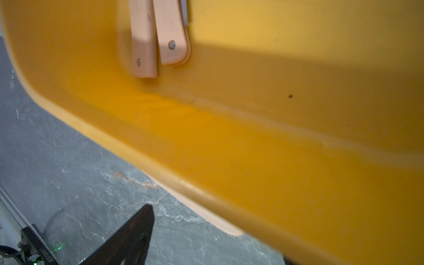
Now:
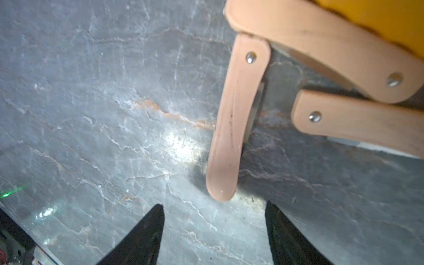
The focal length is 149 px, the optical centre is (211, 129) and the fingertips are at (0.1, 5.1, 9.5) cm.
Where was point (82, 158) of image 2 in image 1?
[91, 217]
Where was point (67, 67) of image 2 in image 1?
[75, 156]
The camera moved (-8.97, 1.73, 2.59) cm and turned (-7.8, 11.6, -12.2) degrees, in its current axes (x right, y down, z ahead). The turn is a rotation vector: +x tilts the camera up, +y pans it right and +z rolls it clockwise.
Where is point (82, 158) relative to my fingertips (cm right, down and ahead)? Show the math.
In image 1: (91, 217)
Lens distortion: small
Corrected for the turn = (91, 217) rotated by (7.8, -11.6, 12.2) degrees = (24, 174)
Disparity in x = 24 − 82 = -58 px
Pixels from centre = 24 − 211 = -187 px
Depth = (focal length × move right − pixels from centre × move ahead) ÷ disparity = (149 × (-8.97) − (-187) × 2.59) ÷ (-58) = (-1336.53 − (-484.33)) ÷ (-58) = -852.2 ÷ (-58) = 14.7 cm
Right of the camera ≈ -12.8 cm
Down from the camera ≈ 2.7 cm
From the fingertips = (right, down, depth) − fingertips = (-12.8, 2.7, 14.7) − (0.1, 5.1, 9.5) = (-12.9, -2.4, 5.2) cm
Between the fingers? no
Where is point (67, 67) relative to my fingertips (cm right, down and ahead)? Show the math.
In image 1: (75, 156)
Lens distortion: small
Corrected for the turn = (75, 156) rotated by (7.8, -11.6, 12.2) degrees = (5, 99)
Disparity in x = 5 − 67 = -62 px
Pixels from centre = 5 − 211 = -206 px
Depth = (focal length × move right − pixels from centre × move ahead) ÷ disparity = (149 × (-8.97) − (-206) × 2.59) ÷ (-62) = (-1336.53 − (-533.54)) ÷ (-62) = -802.99 ÷ (-62) = 13.0 cm
Right of the camera ≈ -12.7 cm
Down from the camera ≈ -5.1 cm
From the fingertips = (right, down, depth) − fingertips = (-12.7, -5.1, 13.0) − (0.1, 5.1, 9.5) = (-12.8, -10.2, 3.5) cm
Between the fingers? no
